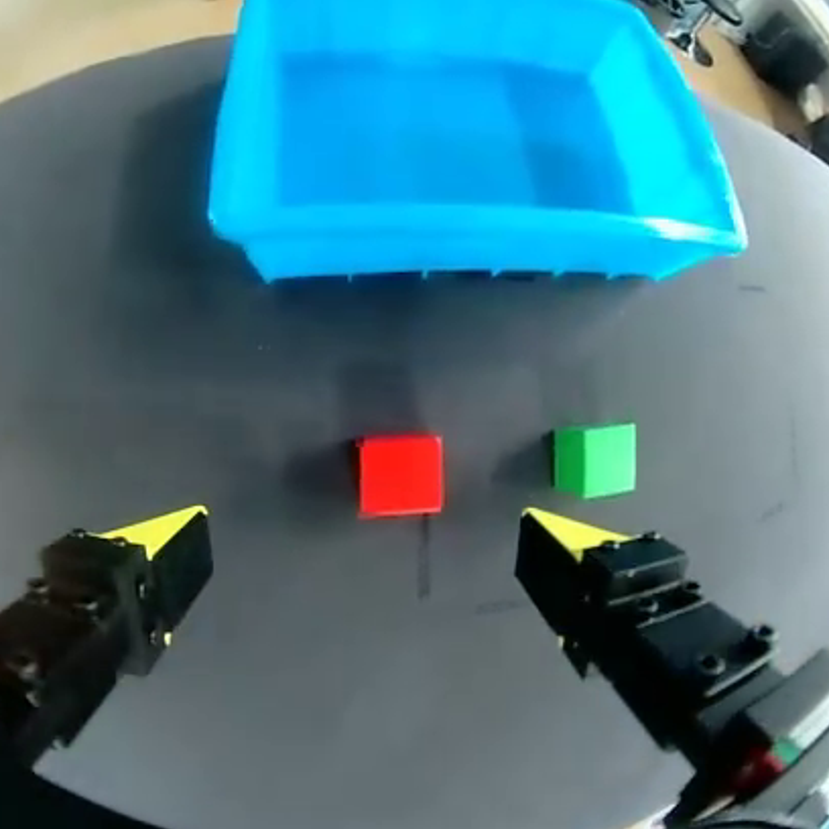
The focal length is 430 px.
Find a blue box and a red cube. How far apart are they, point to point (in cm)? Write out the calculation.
Blue box: at (364, 236), depth ≈ 13.5 cm
Red cube: at (399, 474), depth ≈ 15.7 cm
Gap across the image ≈ 8.4 cm
Depth gap = 15.7 − 13.5 = 2.2 cm
Straight-line distance = √(gap across the image² + depth gap²) = √(8.4² + 2.2²) = 8.7 cm
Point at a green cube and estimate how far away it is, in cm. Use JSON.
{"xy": [592, 456], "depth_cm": 15.7}
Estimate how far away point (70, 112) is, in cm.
21.2
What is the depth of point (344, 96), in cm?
20.6
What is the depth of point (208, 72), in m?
0.22
